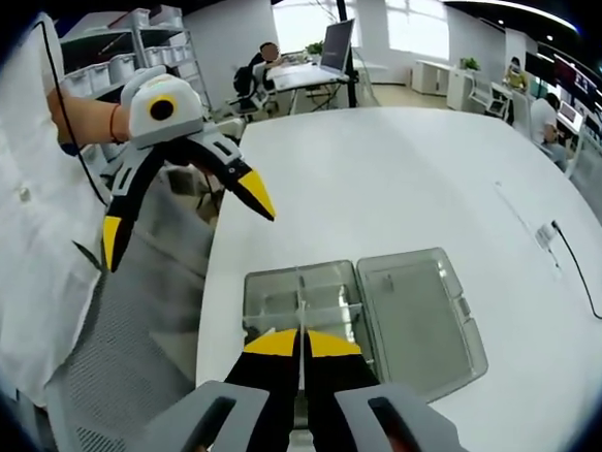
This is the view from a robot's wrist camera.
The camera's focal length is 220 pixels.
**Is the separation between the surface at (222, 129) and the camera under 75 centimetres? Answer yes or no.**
no

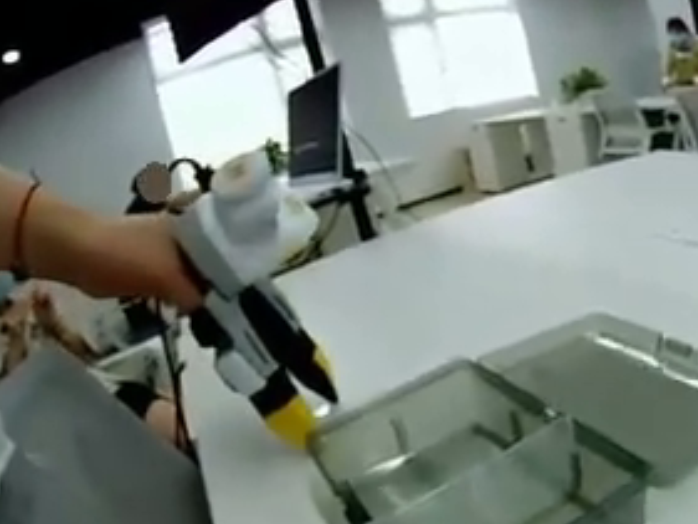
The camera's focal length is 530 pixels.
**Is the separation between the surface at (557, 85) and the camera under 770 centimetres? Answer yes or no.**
yes

